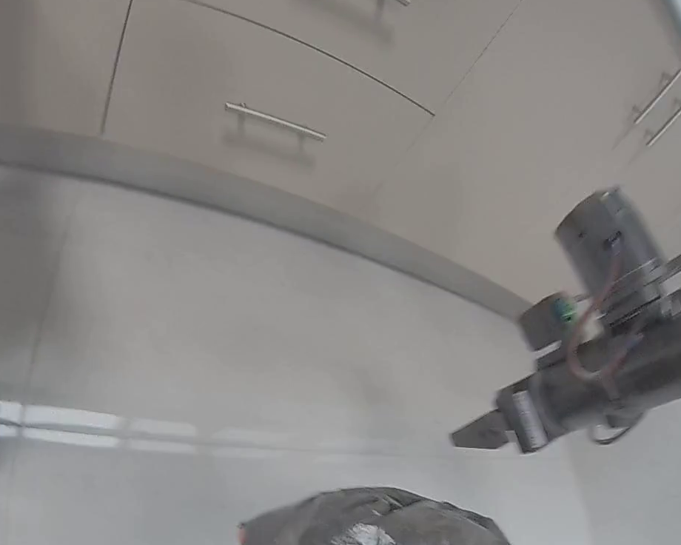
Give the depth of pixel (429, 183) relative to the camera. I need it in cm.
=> about 72.5 cm
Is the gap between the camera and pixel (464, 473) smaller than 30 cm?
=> no
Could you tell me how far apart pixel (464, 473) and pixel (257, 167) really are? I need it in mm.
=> about 644 mm
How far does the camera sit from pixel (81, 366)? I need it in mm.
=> about 360 mm
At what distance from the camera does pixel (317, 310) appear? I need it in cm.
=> about 68.2 cm
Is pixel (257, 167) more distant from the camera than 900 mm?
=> no
